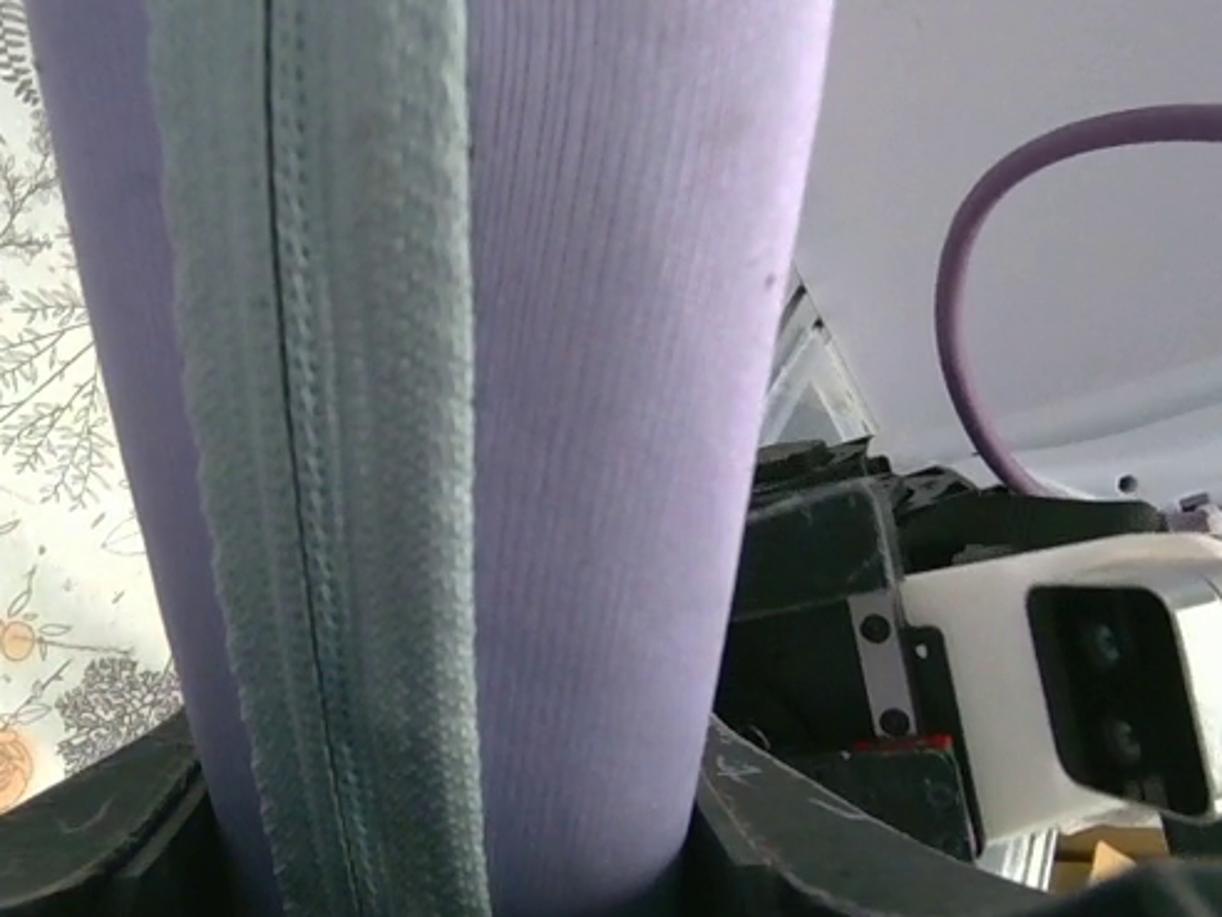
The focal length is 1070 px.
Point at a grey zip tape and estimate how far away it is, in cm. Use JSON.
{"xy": [309, 13], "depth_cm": 5.6}
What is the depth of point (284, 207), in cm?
6.0
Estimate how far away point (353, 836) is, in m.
0.078
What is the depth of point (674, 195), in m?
0.062
